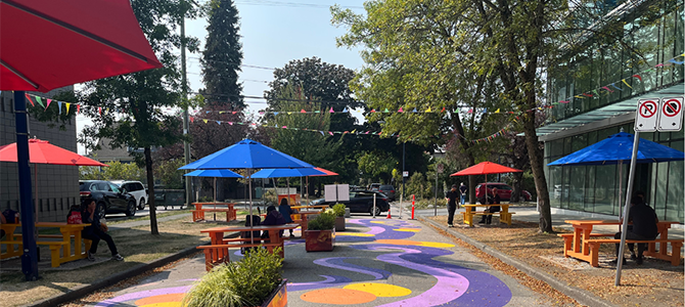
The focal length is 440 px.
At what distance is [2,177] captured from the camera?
15.1 metres

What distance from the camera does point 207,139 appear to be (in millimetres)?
40188

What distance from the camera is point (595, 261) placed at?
866 centimetres

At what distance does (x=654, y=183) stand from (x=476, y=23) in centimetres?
928

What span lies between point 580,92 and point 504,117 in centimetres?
346

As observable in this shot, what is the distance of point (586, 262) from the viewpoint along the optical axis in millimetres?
9094

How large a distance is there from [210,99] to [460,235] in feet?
146

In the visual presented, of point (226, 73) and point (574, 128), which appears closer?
point (574, 128)

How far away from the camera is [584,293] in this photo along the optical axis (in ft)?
21.8

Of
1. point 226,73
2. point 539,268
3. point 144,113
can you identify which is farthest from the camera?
point 226,73

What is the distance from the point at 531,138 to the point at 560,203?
12.6 metres

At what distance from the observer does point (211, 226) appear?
1706cm

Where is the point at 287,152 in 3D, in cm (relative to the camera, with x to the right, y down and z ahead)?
(-521, -5, 4197)

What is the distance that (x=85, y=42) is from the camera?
9.20 ft

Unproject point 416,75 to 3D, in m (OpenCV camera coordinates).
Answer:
(2.46, -2.59, 14.62)

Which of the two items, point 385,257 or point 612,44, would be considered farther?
point 612,44

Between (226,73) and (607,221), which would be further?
(226,73)

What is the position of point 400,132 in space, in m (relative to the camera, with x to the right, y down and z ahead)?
(2.79, -1.01, 21.33)

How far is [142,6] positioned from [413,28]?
8480 millimetres

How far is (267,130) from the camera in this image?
44.6 meters

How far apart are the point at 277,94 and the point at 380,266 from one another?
46758mm

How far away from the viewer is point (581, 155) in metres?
9.98

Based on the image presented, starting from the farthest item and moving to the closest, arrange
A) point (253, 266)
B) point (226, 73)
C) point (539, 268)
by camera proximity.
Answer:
point (226, 73) > point (539, 268) > point (253, 266)
